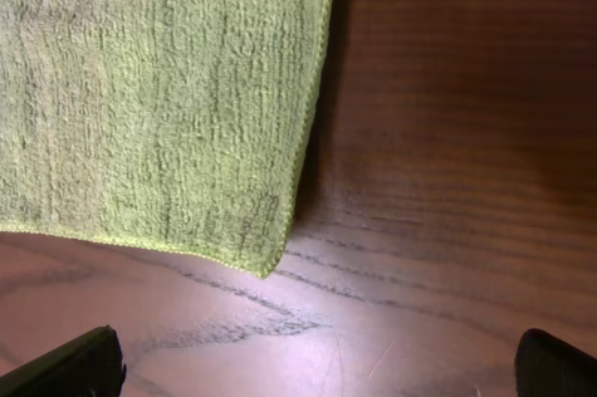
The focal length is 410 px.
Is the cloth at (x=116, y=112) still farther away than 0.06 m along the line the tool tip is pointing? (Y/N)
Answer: Y
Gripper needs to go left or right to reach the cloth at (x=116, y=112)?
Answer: left
